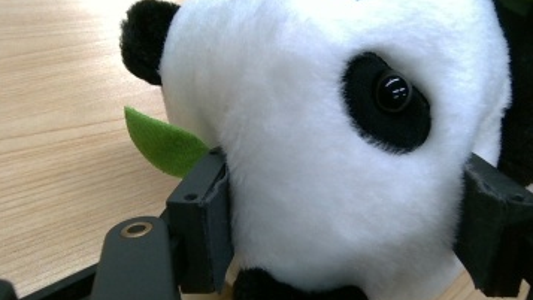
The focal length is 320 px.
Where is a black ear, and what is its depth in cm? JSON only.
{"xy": [145, 24], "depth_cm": 11.8}
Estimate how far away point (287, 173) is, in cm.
8.1
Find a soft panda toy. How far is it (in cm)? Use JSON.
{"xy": [339, 79], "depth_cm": 7.7}
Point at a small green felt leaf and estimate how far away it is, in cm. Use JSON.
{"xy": [172, 148], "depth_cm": 10.1}
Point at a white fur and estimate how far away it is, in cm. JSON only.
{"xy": [345, 214], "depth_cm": 7.9}
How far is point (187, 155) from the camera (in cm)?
10.1
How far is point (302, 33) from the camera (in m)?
0.077
